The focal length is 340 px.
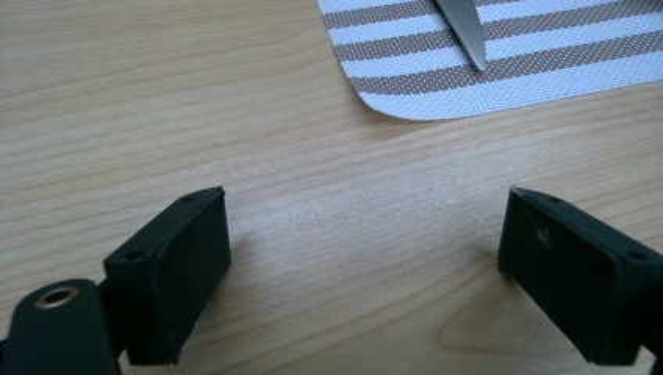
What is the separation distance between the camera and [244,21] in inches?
6.02

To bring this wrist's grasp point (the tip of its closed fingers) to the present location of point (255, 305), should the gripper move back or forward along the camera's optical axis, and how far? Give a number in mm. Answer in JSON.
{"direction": "back", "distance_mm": 17}

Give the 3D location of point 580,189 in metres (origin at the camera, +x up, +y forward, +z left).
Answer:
(-0.001, 0.114, -0.084)

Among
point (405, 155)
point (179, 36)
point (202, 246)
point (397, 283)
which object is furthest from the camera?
point (179, 36)

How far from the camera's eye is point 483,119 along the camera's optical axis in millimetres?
127

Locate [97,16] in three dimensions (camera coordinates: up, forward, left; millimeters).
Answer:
(79, 154, 107)

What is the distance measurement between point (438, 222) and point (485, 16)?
107mm

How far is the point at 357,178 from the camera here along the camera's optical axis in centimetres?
11.5

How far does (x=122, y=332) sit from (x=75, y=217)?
0.065m

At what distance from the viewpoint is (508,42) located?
0.146m

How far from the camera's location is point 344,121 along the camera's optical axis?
127mm

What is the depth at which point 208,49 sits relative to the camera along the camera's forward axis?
14.4 cm

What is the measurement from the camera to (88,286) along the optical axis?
0.201 ft

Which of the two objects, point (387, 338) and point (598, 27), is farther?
point (598, 27)

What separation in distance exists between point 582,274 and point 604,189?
2.71 inches

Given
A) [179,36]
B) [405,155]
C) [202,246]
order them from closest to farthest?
[202,246] < [405,155] < [179,36]

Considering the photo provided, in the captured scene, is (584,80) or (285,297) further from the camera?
(584,80)

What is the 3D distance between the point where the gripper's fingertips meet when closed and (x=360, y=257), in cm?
1.7

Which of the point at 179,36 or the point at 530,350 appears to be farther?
the point at 179,36

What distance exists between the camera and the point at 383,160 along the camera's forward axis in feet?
0.390

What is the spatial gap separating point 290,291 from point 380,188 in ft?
0.144

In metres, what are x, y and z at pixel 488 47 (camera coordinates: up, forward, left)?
(0.060, 0.145, -0.067)

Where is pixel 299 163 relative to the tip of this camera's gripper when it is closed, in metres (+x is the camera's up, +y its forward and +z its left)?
(0.016, 0.005, 0.021)

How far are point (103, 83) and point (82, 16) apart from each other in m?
0.047

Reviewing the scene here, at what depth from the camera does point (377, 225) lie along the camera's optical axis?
0.354 feet

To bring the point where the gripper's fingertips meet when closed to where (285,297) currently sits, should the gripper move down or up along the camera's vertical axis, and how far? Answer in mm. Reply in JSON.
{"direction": "down", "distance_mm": 24}

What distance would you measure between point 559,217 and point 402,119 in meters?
0.069
